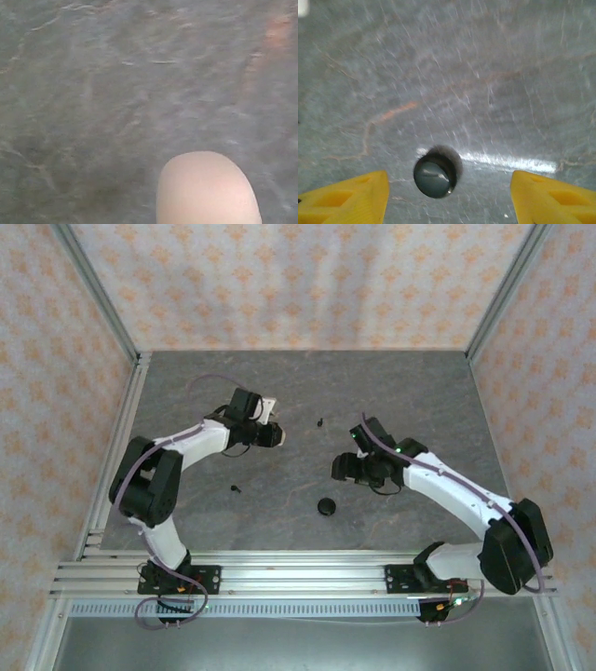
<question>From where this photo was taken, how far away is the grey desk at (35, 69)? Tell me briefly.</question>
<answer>The depth is 0.146 meters.</answer>
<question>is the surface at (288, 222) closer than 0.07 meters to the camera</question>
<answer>no</answer>
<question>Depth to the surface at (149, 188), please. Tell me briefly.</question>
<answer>0.150 meters from the camera.</answer>
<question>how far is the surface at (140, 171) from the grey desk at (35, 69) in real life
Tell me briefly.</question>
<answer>They're about 0.049 meters apart.</answer>
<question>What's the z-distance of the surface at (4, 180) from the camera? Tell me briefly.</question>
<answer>0.140 meters, roughly.</answer>
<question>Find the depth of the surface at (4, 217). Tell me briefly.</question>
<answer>Estimated at 0.138 meters.</answer>
